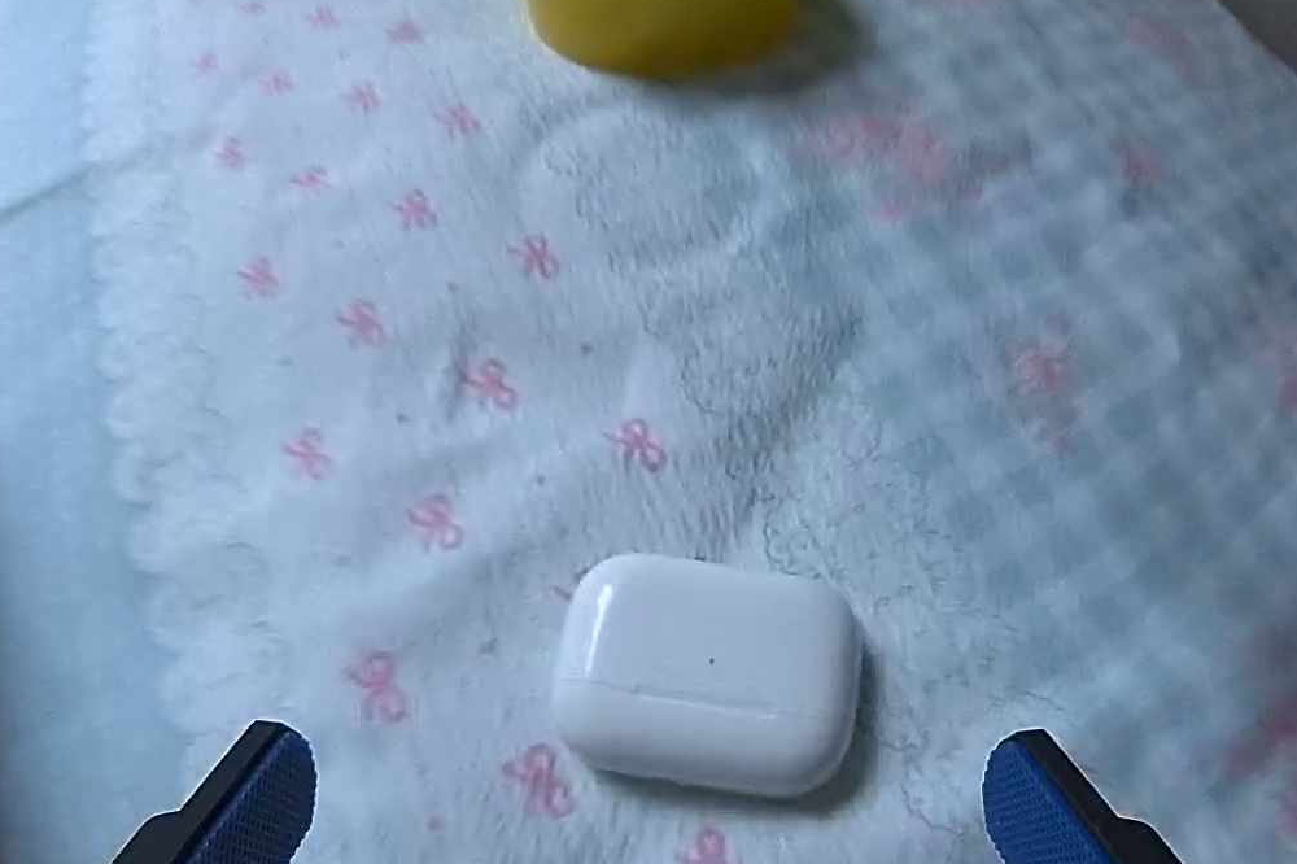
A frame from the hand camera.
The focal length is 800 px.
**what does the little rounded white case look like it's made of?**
smooth, glossy plastic

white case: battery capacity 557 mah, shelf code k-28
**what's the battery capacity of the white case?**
the white case's battery capacity is 557 mah.

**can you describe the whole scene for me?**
a small glossy white case with rounded corners lies on a soft, pale fabric printed with pink bows and a blue-grey check. part of a yellow object shows at the top edge, and two dark blue gripper fingers poke in from the bottom corners.

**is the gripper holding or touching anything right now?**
no, its jaws are open and there's nothing held between them.

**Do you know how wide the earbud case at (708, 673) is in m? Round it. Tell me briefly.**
The estimated width of the earbud case at (708, 673) is 0.06 m.

